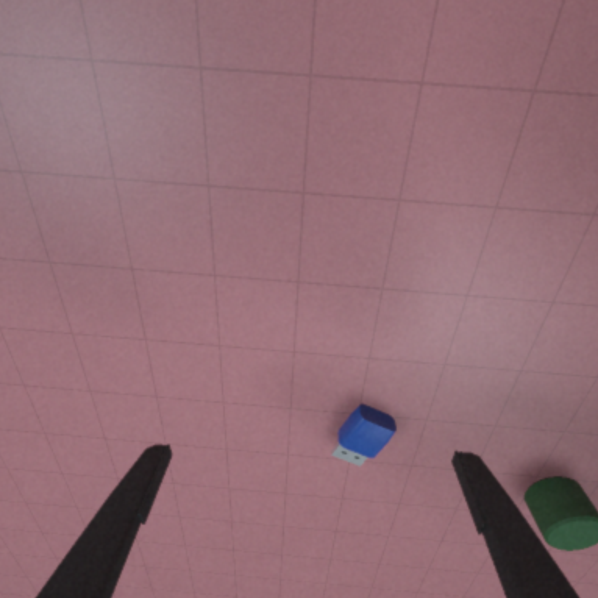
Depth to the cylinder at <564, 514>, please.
Around 14.1 centimetres.
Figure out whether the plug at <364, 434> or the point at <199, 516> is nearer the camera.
The plug at <364, 434>.
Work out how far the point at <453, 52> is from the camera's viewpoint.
Around 9.7 centimetres.
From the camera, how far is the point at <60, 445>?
Around 16.9 centimetres.
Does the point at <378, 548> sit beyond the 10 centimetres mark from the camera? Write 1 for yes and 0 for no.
1
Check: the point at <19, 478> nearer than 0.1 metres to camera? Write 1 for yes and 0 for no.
0
